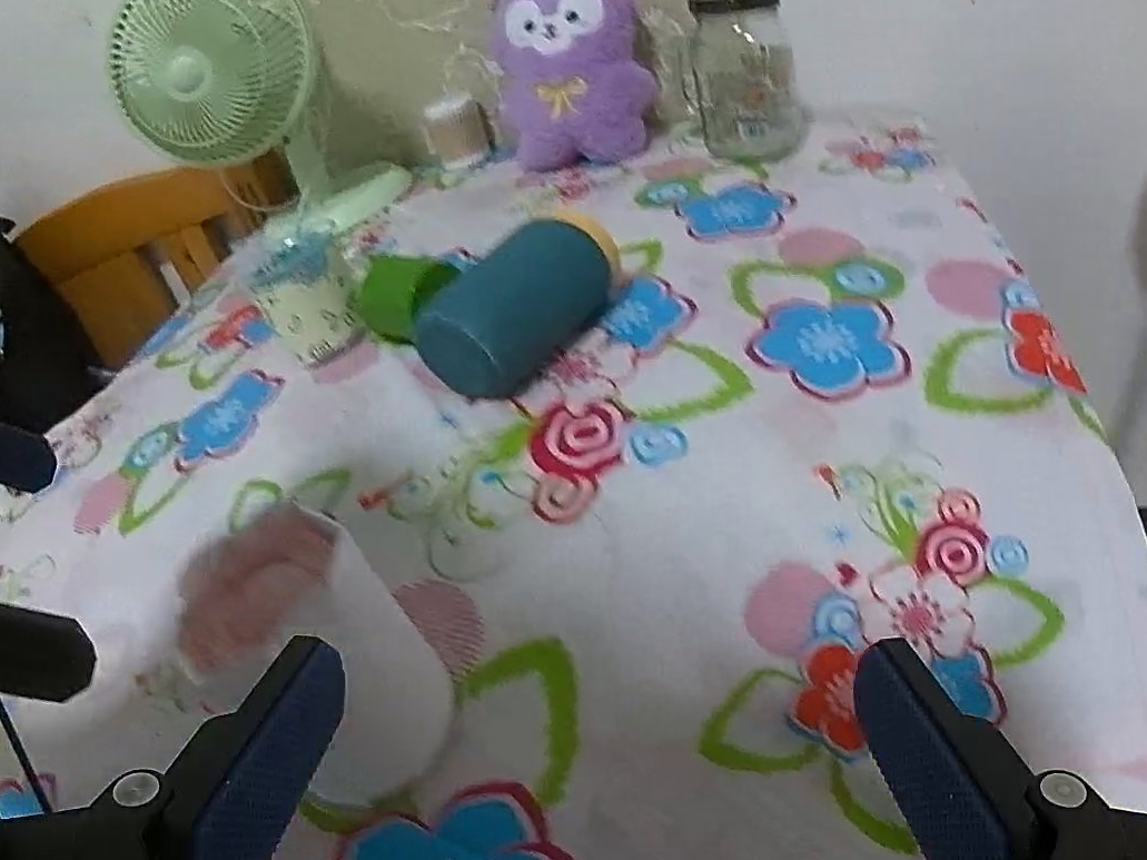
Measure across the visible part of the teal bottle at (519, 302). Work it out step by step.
Actual size ≈ 11.0 cm
Edge pixels: (439, 379), (593, 234)
Apparent size = √((593 - 439)² + (379 - 234)²) = 212 px
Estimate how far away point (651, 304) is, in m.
0.377
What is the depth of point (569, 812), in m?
0.186
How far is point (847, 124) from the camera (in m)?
0.547
